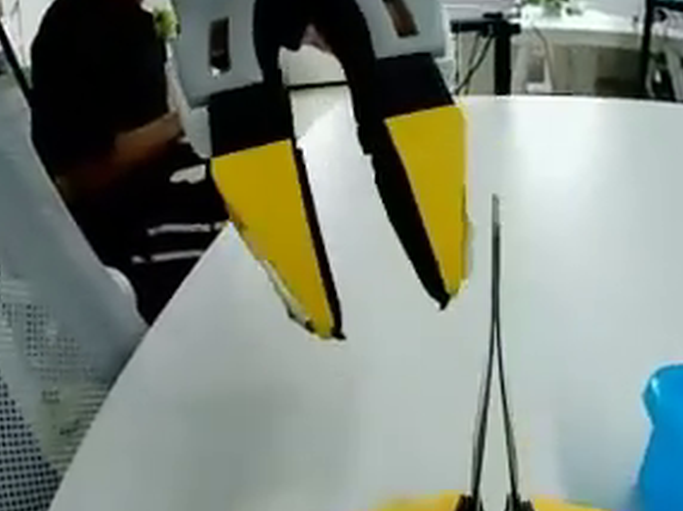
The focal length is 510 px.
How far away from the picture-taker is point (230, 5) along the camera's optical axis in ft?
0.465

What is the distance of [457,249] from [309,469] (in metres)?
0.120

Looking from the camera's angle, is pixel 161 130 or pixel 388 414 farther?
pixel 161 130

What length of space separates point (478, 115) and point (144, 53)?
61.9cm

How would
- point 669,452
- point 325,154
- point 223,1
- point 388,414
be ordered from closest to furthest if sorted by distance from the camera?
1. point 669,452
2. point 223,1
3. point 388,414
4. point 325,154

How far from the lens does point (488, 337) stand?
9.38 inches

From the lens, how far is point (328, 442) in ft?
0.653

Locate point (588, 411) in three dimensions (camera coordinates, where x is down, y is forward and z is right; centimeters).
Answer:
(6.6, 18.4, 10.0)

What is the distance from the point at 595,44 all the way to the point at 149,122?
5.961ft

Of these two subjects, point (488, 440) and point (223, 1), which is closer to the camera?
point (223, 1)

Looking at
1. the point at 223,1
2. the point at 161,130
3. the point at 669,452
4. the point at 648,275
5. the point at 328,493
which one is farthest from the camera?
the point at 161,130

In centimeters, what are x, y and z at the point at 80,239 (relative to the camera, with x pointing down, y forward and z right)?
(-1.0, 27.6, -16.1)

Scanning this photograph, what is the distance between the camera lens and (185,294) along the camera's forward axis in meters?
0.319

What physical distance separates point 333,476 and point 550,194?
28.6cm

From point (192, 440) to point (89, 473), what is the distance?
0.057m

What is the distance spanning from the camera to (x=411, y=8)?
0.143m

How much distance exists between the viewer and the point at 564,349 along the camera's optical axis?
0.220 meters

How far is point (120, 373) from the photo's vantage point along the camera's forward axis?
0.920 ft

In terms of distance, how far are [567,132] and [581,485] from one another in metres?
0.453

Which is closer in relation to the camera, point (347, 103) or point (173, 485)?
point (173, 485)

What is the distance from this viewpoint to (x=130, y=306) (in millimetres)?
299

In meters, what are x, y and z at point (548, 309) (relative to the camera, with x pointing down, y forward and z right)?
(0.029, 0.249, 0.108)

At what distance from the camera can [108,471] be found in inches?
7.86
